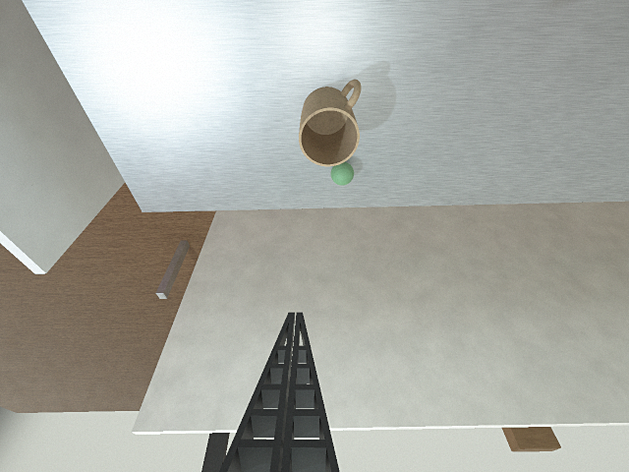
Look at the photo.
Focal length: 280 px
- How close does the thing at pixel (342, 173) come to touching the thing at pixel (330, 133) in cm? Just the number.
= 4.4
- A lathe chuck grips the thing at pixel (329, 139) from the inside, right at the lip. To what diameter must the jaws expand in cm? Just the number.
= 7.8
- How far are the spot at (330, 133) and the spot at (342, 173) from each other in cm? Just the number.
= 7.1
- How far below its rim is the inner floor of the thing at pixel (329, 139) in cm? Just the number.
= 9.6
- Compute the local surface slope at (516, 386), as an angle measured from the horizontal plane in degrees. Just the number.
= 90
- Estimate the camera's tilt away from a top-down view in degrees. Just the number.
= 44
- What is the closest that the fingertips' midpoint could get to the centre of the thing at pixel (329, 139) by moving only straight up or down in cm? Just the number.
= 5.4
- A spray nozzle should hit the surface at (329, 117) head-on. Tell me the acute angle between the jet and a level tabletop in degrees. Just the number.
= 90
